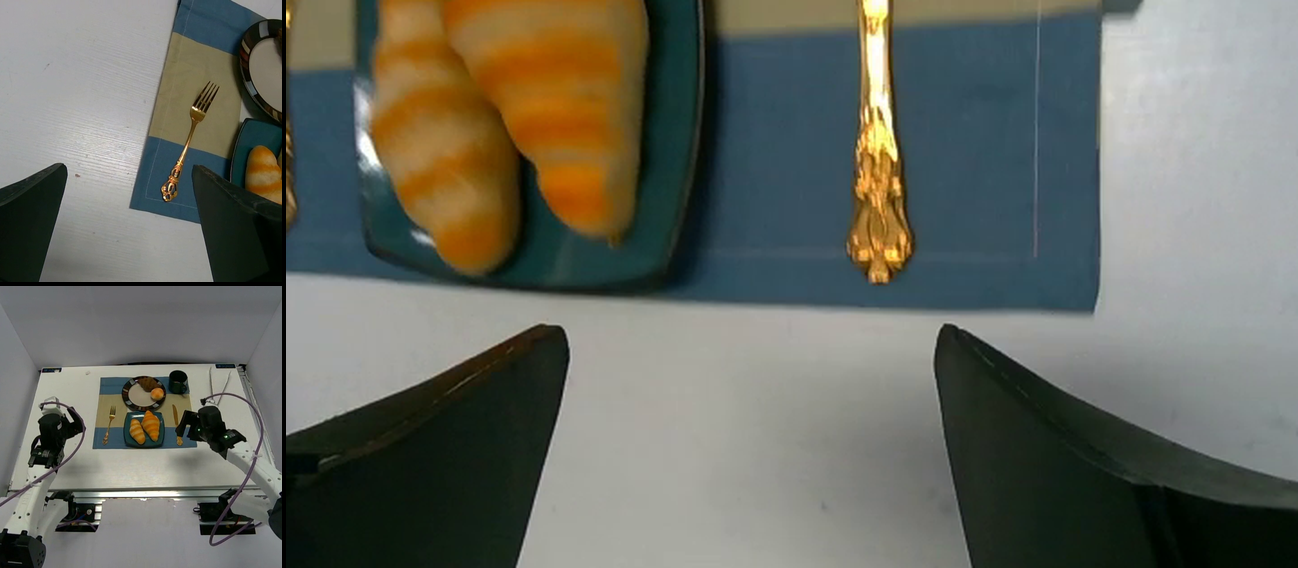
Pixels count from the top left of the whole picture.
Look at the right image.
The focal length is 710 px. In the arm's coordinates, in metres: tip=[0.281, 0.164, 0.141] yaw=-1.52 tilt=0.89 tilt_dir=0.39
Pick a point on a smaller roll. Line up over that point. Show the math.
Smaller roll: pixel (438, 158)
Spot straight below the gripper: (891, 292)
Gap right in the image ≈ -0.180 m
Gap up in the image ≈ 0.051 m
Image right, in the arm's axes = (cos(yaw), sin(yaw)) = (cos(-1.52), sin(-1.52)) = (0.051, -0.999)
Image up, in the arm's axes = (-sin(yaw), cos(yaw)) = (0.999, 0.051)
Move = gap right × image right + gap up × image up = -0.180 × (0.051, -0.999) + 0.051 × (0.999, 0.051) = (0.042, 0.182) m
Target = tip + move = (0.281, 0.164) + (0.042, 0.182) = (0.323, 0.346) m
Distance to move = √(0.042² + 0.182²) = 0.187 m
Lined up to begin with (within 0.02 m)? 0.187 ≥ 0.02, so no
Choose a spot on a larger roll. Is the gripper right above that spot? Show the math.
Larger roll: pixel (551, 33)
Spot straight below the gripper: (891, 292)
Gap right in the image ≈ -0.113 m
Gap up in the image ≈ 0.094 m
Image right, in the arm's axes = (cos(yaw), sin(yaw)) = (cos(-1.52), sin(-1.52)) = (0.051, -0.999)
Image up, in the arm's axes = (-sin(yaw), cos(yaw)) = (0.999, 0.051)
Move = gap right × image right + gap up × image up = -0.113 × (0.051, -0.999) + 0.094 × (0.999, 0.051) = (0.088, 0.118) m
Target = tip + move = (0.281, 0.164) + (0.088, 0.118) = (0.369, 0.282) m
Distance to move = √(0.088² + 0.118²) = 0.147 m
Lined up (within 0.02 m)? 0.147 ≥ 0.02, so no
